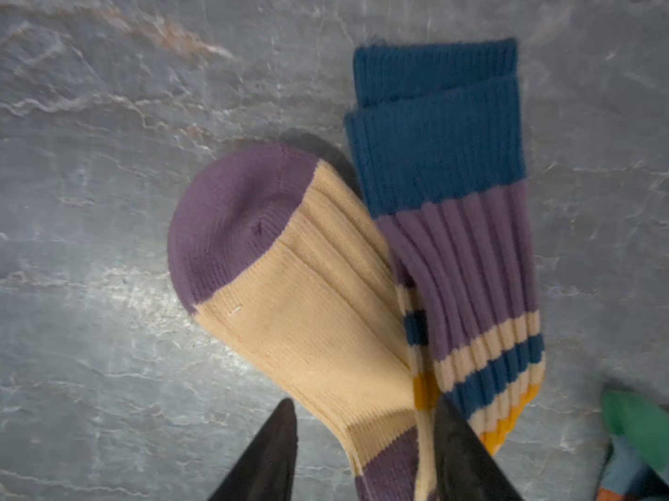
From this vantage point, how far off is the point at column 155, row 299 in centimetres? Estimated at 15.1 centimetres.
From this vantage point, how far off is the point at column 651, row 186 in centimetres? Estimated at 14.0 centimetres.
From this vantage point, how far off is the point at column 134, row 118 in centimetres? Estimated at 13.9 centimetres.
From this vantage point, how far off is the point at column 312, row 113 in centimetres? Estimated at 13.8 centimetres.
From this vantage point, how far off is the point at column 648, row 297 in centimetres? Estimated at 14.9 centimetres.
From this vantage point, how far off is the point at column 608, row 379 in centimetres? Estimated at 15.6 centimetres.
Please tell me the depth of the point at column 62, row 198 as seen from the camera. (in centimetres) Looks like 14.5 centimetres.
